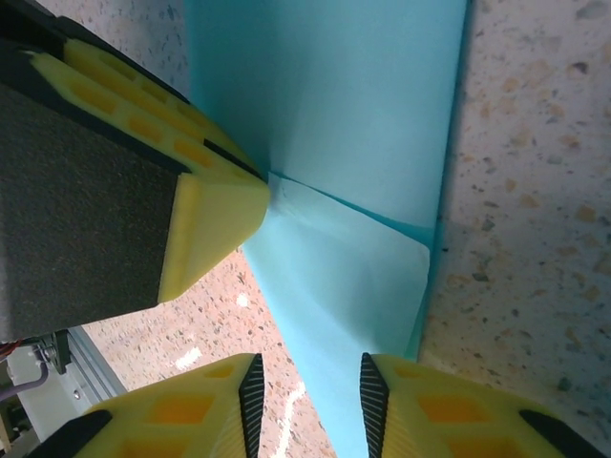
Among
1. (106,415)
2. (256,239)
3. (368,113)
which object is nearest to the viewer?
(106,415)

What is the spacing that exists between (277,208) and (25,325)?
0.069m

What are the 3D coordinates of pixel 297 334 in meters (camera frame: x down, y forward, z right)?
(0.034, 0.127, -0.003)

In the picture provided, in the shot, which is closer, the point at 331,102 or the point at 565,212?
the point at 565,212

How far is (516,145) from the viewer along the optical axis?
2.75 inches

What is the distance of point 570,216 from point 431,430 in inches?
1.78

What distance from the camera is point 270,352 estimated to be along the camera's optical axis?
14.0 centimetres

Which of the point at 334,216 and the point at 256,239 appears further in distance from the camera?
the point at 256,239

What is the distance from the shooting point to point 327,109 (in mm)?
96

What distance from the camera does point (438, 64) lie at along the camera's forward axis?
0.247 ft

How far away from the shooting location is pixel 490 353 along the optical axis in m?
0.084

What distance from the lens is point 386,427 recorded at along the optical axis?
6.9cm

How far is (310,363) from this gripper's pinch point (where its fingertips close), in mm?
34

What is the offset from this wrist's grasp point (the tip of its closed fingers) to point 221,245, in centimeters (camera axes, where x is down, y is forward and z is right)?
(-3.1, 0.4, -2.3)

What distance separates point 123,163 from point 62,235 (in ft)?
0.063

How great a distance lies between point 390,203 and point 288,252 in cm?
4.1

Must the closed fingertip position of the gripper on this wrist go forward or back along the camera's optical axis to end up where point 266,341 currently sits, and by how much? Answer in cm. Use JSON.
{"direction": "forward", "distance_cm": 4.7}

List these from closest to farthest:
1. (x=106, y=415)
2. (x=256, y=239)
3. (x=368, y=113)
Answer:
(x=106, y=415)
(x=368, y=113)
(x=256, y=239)

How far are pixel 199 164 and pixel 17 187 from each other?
0.109 ft

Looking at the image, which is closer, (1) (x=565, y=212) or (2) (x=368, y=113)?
(1) (x=565, y=212)

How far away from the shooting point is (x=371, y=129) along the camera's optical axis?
8.9 centimetres

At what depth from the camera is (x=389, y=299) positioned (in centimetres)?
9.8

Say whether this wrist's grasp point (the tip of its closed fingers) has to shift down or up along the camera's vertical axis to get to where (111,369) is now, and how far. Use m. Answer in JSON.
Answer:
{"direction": "down", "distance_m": 0.073}

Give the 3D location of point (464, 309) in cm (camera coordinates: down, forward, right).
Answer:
(1.8, 8.5, 3.6)

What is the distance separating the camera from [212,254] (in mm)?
95

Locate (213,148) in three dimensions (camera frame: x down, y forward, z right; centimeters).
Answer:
(-2.4, 10.5, -2.6)
